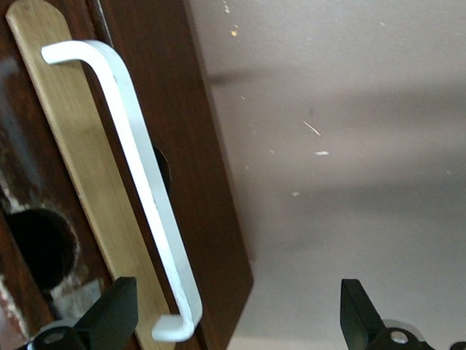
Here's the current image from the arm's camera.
If the handle @ 142,197 were pushed a little toward the right edge of the frame, would it get farther from the centre?
=> No
If only the gripper can be moved, which way, right or left, should it go in the camera image to line up with the handle @ 142,197?
=> Left
